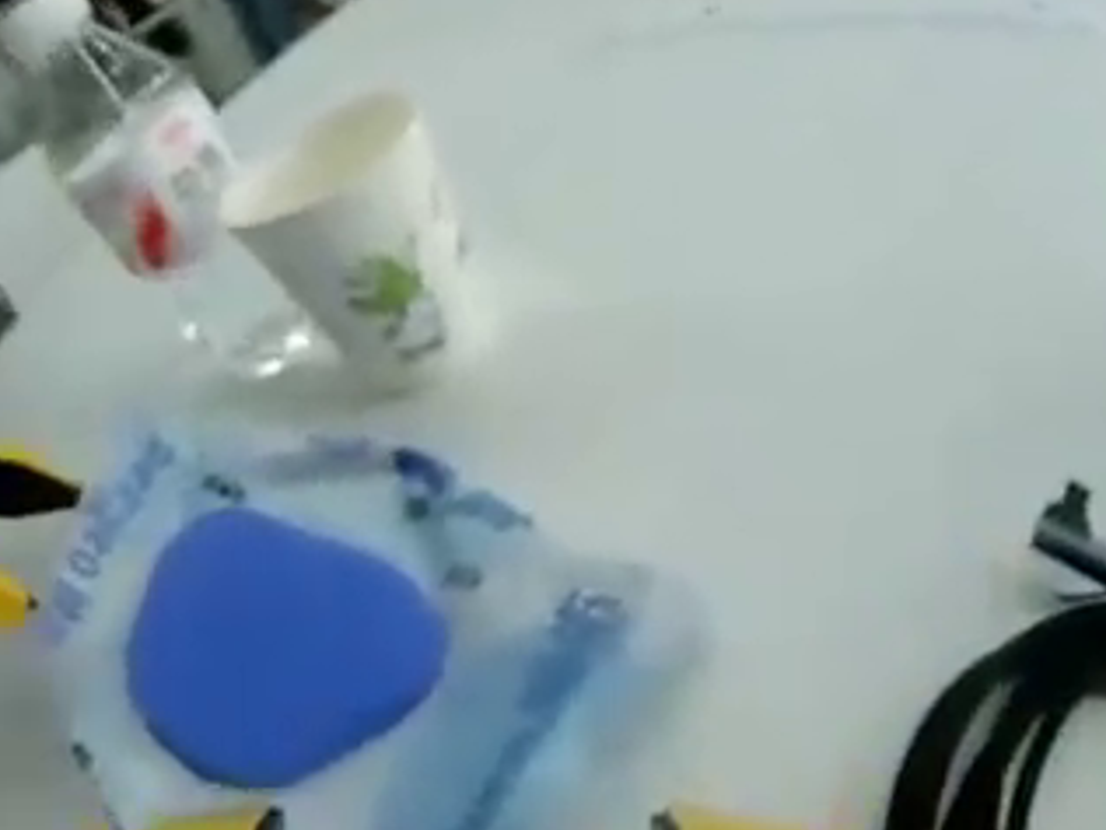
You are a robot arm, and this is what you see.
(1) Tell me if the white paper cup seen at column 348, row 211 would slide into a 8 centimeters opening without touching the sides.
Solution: yes
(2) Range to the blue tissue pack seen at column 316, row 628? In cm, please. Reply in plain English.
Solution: The z-distance from the camera to the blue tissue pack seen at column 316, row 628 is 18.6 centimeters.
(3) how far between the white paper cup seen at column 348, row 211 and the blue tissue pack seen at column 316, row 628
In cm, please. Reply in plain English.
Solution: In the real scene, the white paper cup seen at column 348, row 211 and the blue tissue pack seen at column 316, row 628 are separated by 10.9 centimeters, point to point.
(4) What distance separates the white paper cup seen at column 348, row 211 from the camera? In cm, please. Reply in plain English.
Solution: The white paper cup seen at column 348, row 211 lies at roughly 18.6 centimeters from the camera.
